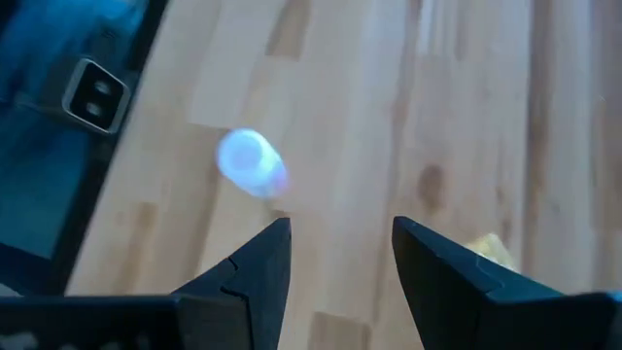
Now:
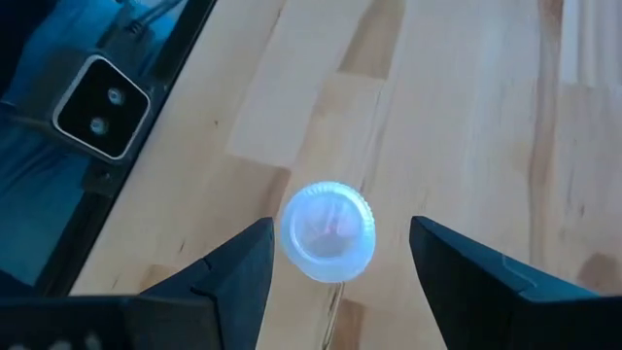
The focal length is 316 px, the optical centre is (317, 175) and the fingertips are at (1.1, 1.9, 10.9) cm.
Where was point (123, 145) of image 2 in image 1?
[110, 122]
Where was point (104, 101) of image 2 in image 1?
[94, 91]
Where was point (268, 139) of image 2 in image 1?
[216, 109]
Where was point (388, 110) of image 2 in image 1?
[300, 82]
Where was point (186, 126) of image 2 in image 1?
[155, 104]
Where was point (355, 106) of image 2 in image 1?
[277, 80]
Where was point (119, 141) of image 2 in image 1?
[107, 119]
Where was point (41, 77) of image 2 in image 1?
[49, 77]
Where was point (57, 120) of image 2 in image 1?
[69, 105]
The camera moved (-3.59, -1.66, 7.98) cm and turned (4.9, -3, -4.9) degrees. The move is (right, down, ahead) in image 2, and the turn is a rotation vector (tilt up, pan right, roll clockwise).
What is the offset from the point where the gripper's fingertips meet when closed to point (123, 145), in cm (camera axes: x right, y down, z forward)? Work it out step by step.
In image 1: (110, 122)
Lens distortion: small, but there's too little parallax to triangulate reliably
Estimated depth ≈ 17.4 cm
Right of the camera = (x − centre x) × depth ÷ focal length = (123 − 317) × 17.4 ÷ 316 = -10.7 cm
Down from the camera = (y − centre y) × depth ÷ focal length = (145 − 175) × 17.4 ÷ 316 = -1.7 cm
Offset = (right, down, depth) − fingertips = (-10.7, -1.7, 17.4) − (1.1, 1.9, 10.9) = (-11.8, -3.6, 6.5) cm
Between the fingers? no
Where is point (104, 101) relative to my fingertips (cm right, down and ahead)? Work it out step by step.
In image 1: (94, 91)
Lens distortion: small
Without the rotation = (94, 91) rotated by (-4.9, 3, 4.9) degrees = (128, 105)
Disparity in x = 128 − 104 = 24 px
Pixels from centre = 128 − 317 = -189 px
Depth = (focal length × move right − pixels from centre × move ahead) ÷ disparity = (316 × (-3.59) − (-189) × 7.98) ÷ 24 = (-1134.44 − (-1508.22)) ÷ 24 = 373.78 ÷ 24 = 15.6 cm
Right of the camera = (x − centre x) × depth ÷ focal length = (104 − 317) × 15.6 ÷ 316 = -10.5 cm
Down from the camera = (y − centre y) × depth ÷ focal length = (101 − 175) × 15.6 ÷ 316 = -3.7 cm
Offset = (right, down, depth) − fingertips = (-10.5, -3.7, 15.6) − (1.1, 1.9, 10.9) = (-11.6, -5.6, 4.7) cm
Between the fingers? no
